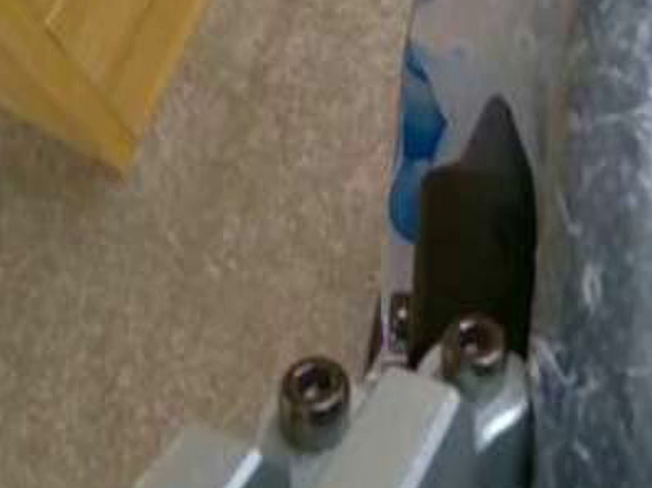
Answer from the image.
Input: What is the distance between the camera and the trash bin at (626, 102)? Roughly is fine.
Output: Roughly 9 cm.
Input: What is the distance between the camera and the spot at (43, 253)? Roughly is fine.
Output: Roughly 46 cm.
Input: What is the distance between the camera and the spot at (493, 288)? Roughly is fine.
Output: Roughly 11 cm.
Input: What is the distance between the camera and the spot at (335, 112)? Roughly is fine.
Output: Roughly 42 cm.
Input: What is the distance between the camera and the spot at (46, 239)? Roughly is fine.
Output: Roughly 46 cm.
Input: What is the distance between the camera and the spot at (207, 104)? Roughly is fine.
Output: Roughly 45 cm.
